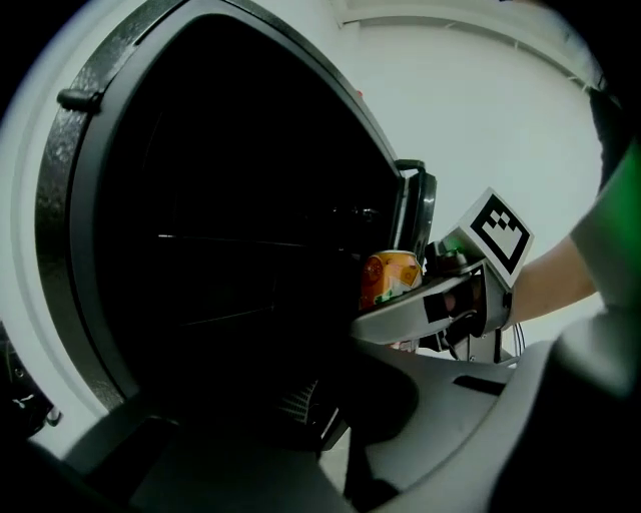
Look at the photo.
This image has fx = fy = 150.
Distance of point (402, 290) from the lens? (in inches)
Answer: around 5 in
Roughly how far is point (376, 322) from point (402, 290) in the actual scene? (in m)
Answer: around 0.04 m
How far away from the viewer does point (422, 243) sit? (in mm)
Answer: around 247 mm
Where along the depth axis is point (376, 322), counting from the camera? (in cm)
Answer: around 10 cm
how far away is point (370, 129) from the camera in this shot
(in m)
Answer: around 0.14 m
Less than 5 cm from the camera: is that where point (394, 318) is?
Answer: no
